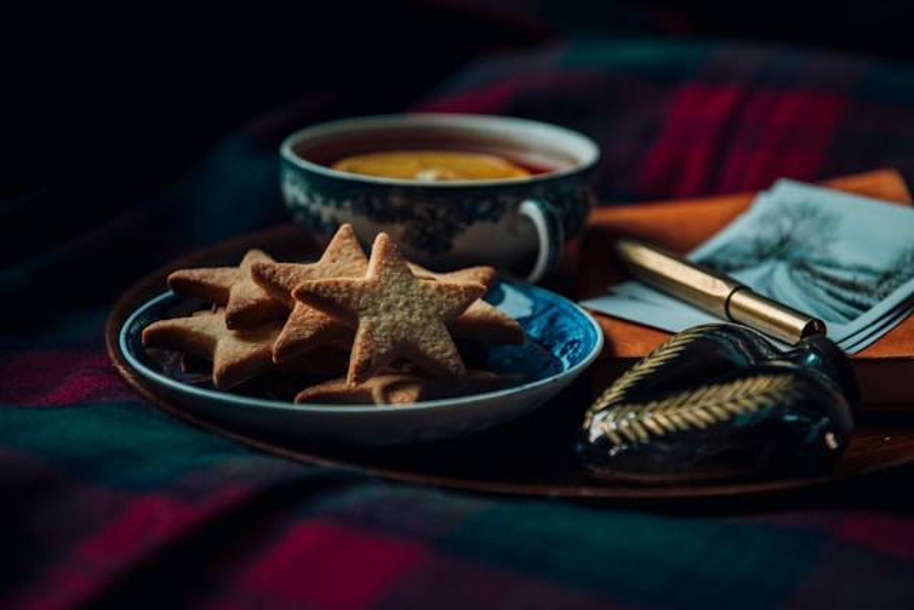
Input: How much is the width of the gold pen? Answer in a sentence.
Output: A gripper closing on the gold pen needs an opening of about 13mm.
Input: how long is the thing, the dark glass ornament
Answer in a sentence.
Output: In real life, the dark glass ornament is about 80mm long.
Input: how long is the star-shaped cookie at [397, 389]
Answer in a sentence.
Output: The span of the star-shaped cookie at [397, 389] along its longest direction is 60mm.
Input: Length of the white ceramic plate (longest side)? Answer in a sentence.
Output: Based on the photo, the length of the white ceramic plate is estimated at 136mm.
Input: Which is closer: the dark glass ornament, the gold pen? Answer in a sentence.
Output: Of the two, the dark glass ornament and the gold pen, the one nearest the camera is the dark glass ornament.
